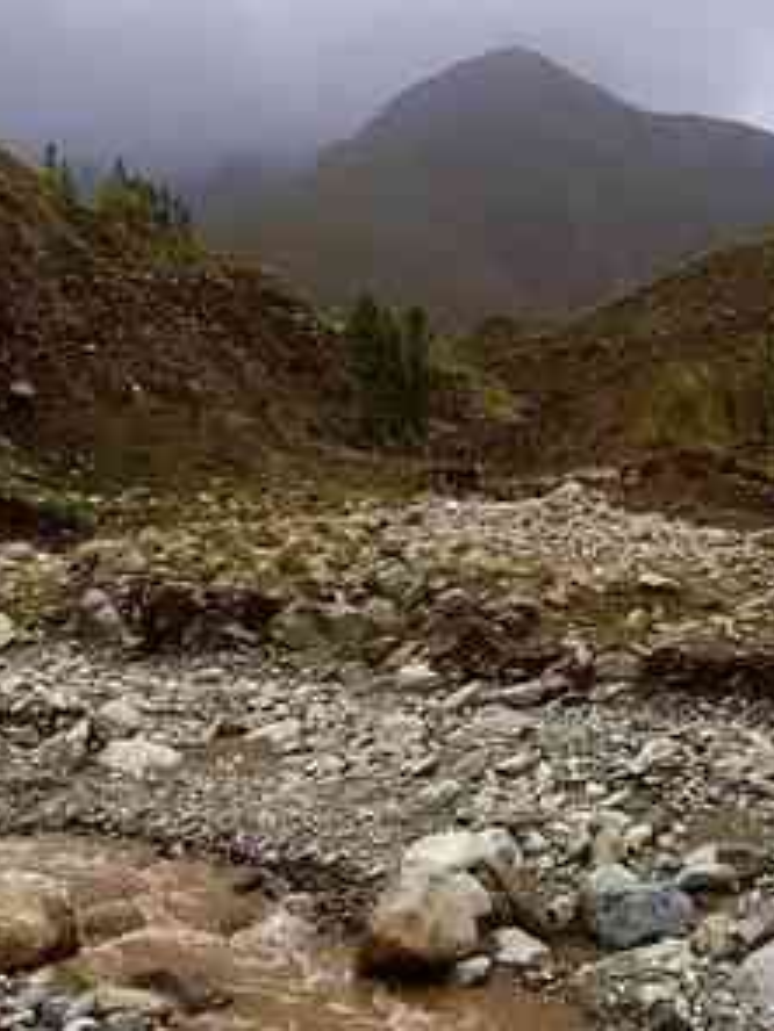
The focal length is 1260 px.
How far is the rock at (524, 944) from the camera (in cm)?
784.0
